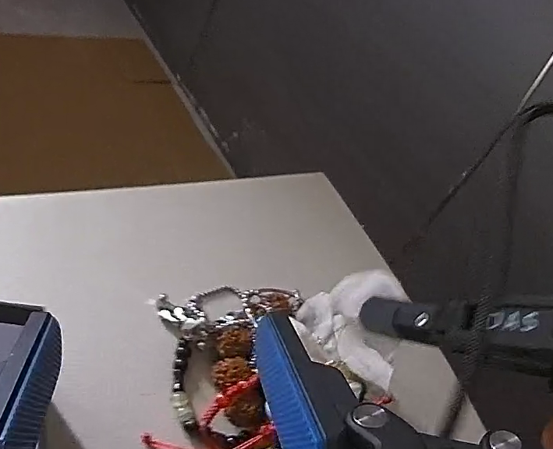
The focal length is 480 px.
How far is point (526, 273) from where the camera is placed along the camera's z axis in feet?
1.93

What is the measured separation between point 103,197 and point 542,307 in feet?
0.79

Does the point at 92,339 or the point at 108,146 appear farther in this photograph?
the point at 108,146

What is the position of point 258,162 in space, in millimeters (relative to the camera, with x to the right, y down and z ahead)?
(-36, -128, 999)

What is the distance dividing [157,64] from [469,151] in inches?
35.75

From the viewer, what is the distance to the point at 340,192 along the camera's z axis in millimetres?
838

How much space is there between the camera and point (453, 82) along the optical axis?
644 millimetres

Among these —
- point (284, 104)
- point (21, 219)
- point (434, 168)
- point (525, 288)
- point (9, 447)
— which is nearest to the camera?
point (9, 447)

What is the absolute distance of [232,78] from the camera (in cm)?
103.8

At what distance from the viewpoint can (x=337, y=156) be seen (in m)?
0.84

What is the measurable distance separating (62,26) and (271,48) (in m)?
0.66

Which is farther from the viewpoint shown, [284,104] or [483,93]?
[284,104]

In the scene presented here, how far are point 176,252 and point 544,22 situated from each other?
0.56m

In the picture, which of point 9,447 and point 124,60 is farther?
point 124,60

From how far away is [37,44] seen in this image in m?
1.06

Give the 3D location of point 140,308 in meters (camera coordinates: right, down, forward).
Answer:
(-0.070, 0.044, 0.240)

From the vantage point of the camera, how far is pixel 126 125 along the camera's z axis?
3.307 feet

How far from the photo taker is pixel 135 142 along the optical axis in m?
0.98

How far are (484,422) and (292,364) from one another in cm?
67.8

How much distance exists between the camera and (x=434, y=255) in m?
0.70

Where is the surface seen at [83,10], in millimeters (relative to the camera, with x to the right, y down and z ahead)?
(-563, -660, 1276)

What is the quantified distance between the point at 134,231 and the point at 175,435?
0.397ft

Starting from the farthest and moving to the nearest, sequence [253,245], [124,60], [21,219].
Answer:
[124,60] > [253,245] > [21,219]
